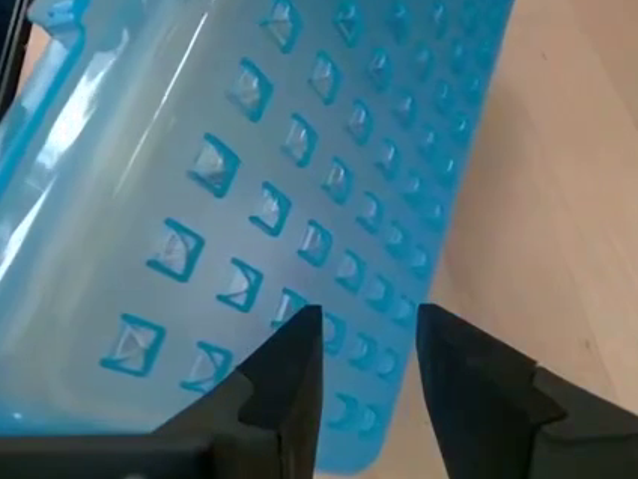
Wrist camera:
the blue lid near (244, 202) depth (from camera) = 11 cm.
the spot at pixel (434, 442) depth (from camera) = 18 cm.
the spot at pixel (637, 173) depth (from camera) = 20 cm.
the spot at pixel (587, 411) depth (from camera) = 6 cm.
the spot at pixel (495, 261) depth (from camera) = 20 cm.
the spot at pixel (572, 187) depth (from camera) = 21 cm.
